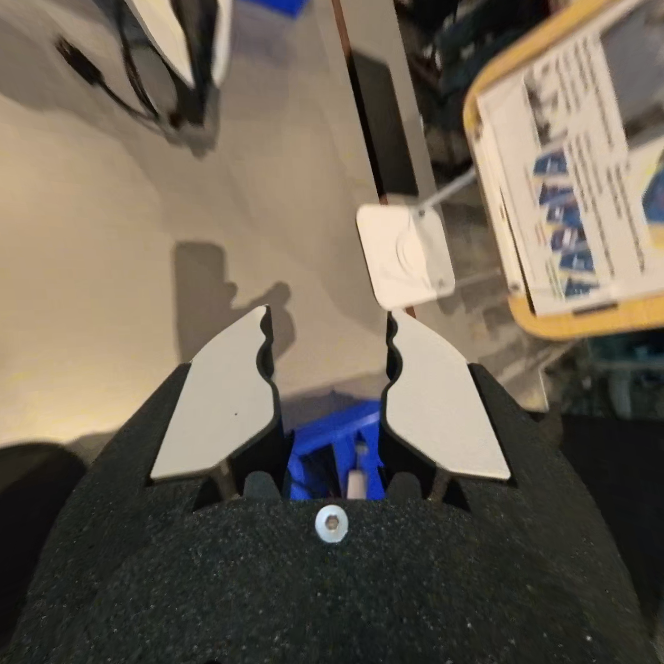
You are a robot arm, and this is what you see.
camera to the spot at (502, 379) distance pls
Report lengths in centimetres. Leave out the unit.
198.1
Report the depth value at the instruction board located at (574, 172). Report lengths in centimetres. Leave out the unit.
30.9
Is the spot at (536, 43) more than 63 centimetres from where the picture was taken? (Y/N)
N
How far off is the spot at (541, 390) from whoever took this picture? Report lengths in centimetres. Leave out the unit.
230.1
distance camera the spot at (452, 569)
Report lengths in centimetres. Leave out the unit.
4.3
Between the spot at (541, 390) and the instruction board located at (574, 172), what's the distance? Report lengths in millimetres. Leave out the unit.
2556
